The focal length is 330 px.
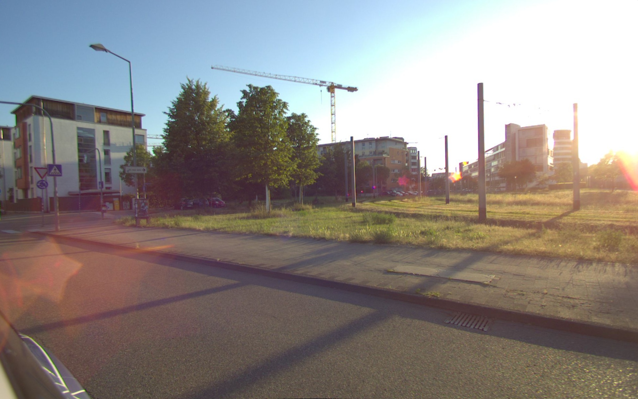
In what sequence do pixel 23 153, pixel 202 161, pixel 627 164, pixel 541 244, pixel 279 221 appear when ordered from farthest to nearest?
pixel 627 164 > pixel 23 153 > pixel 202 161 > pixel 279 221 > pixel 541 244

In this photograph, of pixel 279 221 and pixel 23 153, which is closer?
pixel 279 221

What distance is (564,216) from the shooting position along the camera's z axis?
1508 centimetres

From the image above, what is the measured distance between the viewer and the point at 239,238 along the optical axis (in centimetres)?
1122

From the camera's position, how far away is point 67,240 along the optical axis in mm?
13729

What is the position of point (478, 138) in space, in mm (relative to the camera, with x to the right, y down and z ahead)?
(7829, -2791, 15810)

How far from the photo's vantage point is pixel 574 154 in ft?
66.4

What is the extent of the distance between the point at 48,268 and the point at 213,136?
19.2 m

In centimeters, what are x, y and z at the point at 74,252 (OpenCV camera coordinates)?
(-739, 163, 1024)

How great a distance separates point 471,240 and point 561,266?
2927mm

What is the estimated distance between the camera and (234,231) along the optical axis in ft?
41.9

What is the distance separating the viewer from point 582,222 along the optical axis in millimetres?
12770

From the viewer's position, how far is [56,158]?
4503cm

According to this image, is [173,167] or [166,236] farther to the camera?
[173,167]

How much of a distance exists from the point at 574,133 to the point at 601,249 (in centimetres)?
1675

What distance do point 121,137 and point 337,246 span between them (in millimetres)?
53626

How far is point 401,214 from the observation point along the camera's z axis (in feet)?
69.9

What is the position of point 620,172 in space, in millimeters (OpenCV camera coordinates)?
(60689, -4997, 65600)

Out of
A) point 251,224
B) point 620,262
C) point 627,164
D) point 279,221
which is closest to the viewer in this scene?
point 620,262

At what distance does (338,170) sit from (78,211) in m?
34.5

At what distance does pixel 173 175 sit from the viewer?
25435mm

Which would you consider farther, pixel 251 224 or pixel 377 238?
pixel 251 224

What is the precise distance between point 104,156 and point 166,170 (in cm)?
3253
